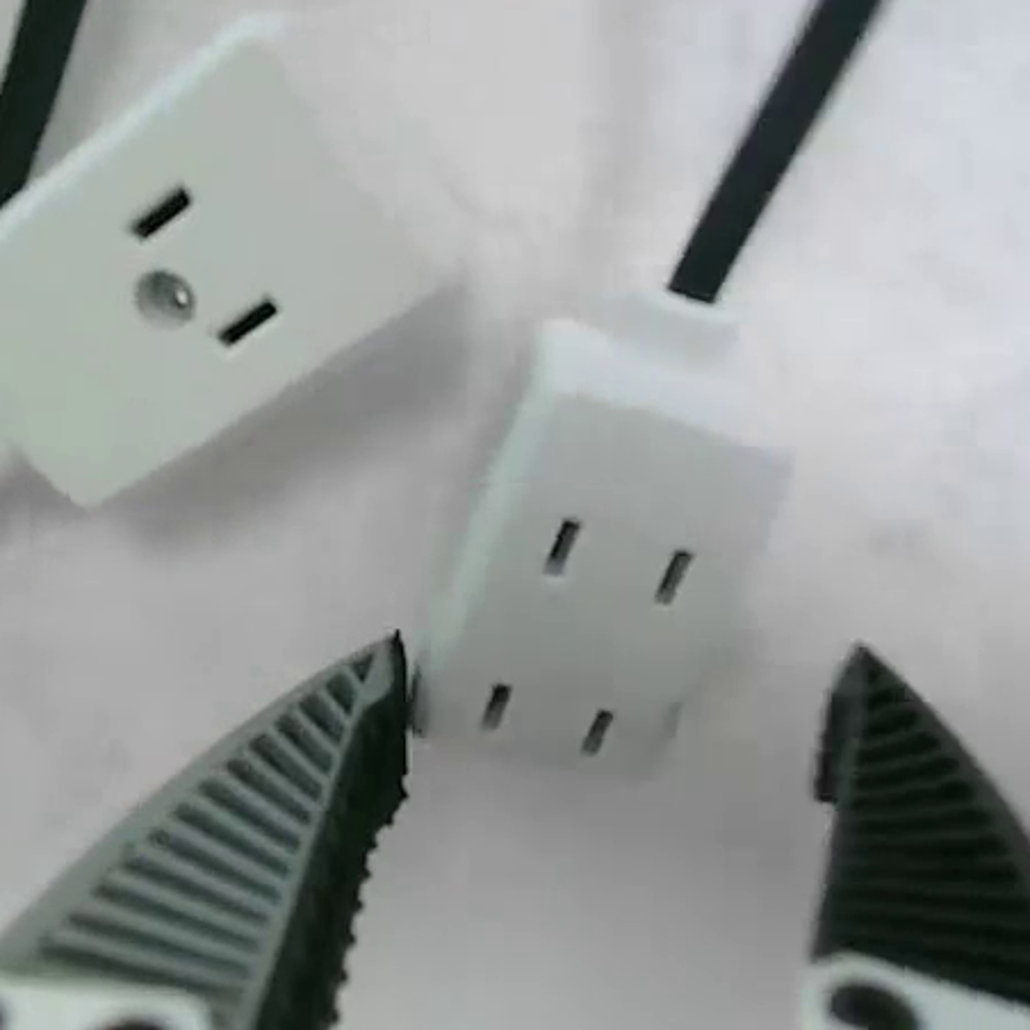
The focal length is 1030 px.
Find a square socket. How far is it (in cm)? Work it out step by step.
Pixel: (172, 292)
Endpoints: (76, 148), (272, 403)
Apparent span = sqrt((272 - 76)^2 + (403 - 148)^2) = 322 px
True span ≈ 2.7 cm
Depth = focal length * true span / apparent span = 1030 * 2.7 / 322 = 8.6 cm
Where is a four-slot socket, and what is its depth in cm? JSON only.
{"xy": [618, 554], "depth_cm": 10.6}
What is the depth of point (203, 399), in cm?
9.7
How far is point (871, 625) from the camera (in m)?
0.13
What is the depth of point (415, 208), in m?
0.09
